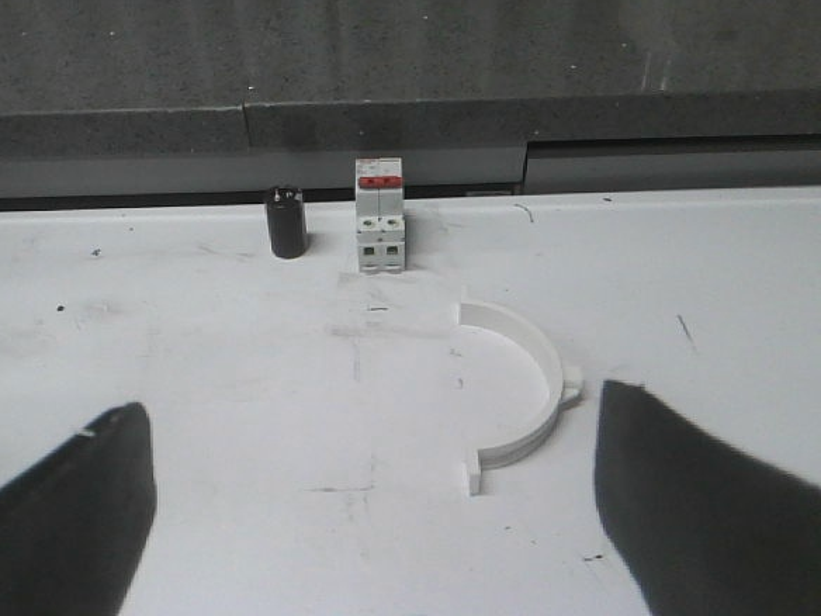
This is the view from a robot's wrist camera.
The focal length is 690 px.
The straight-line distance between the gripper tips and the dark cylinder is 41 cm.
